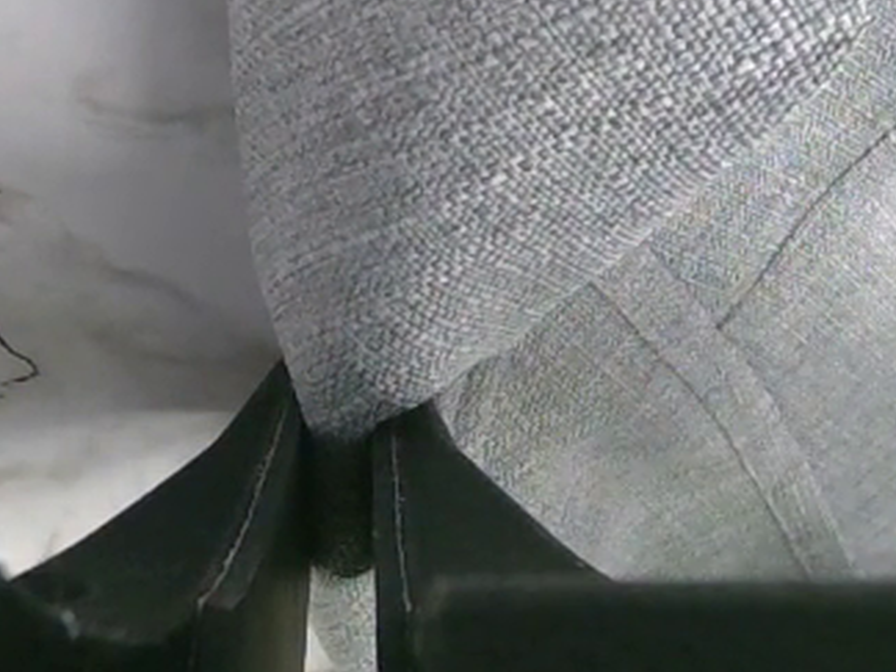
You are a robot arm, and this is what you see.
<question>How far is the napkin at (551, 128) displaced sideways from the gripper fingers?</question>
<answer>Around 2.1 centimeters to the right.</answer>
